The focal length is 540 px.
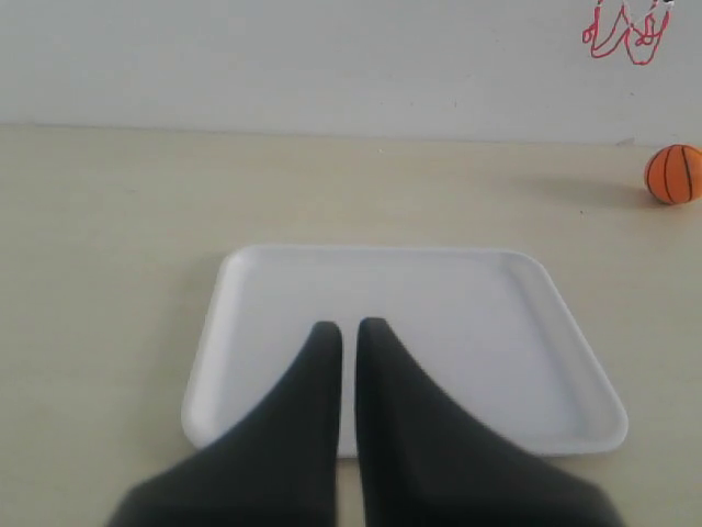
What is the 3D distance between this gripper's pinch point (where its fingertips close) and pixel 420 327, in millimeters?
283

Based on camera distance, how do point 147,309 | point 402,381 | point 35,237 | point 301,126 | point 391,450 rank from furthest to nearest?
point 301,126
point 35,237
point 147,309
point 402,381
point 391,450

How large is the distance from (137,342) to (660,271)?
42.7 cm

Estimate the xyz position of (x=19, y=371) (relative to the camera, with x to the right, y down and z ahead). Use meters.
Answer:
(-0.213, 0.086, 0.353)

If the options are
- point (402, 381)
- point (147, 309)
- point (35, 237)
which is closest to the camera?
point (402, 381)

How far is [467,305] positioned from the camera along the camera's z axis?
41.9cm

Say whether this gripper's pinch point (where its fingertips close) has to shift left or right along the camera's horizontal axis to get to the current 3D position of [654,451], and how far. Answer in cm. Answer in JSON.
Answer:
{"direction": "right", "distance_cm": 17.7}

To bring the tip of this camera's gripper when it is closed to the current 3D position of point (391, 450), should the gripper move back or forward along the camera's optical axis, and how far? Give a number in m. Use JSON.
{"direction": "back", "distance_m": 0.053}

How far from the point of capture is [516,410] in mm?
338

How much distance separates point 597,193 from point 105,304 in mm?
490

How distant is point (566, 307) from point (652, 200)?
0.244m

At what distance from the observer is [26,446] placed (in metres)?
0.308

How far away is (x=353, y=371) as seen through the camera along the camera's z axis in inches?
4.56

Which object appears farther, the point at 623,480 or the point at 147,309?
the point at 147,309

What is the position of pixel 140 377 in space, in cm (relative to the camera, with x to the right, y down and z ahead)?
(-13.5, 8.9, 35.3)

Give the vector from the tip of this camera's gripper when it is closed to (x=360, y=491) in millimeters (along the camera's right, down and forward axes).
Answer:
(4, 105, 176)

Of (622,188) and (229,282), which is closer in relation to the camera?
(229,282)

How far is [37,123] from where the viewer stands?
0.684m

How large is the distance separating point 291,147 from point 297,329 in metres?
0.322

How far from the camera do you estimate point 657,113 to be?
65.5 centimetres

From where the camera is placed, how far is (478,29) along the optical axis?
60.2cm

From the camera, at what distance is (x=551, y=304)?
417 mm

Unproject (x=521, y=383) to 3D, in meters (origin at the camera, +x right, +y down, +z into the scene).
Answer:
(0.113, 0.095, 0.356)

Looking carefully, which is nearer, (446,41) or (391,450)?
(391,450)

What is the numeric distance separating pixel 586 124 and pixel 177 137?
1.647ft

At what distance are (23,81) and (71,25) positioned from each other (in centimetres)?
10.2

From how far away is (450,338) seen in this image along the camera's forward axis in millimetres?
389
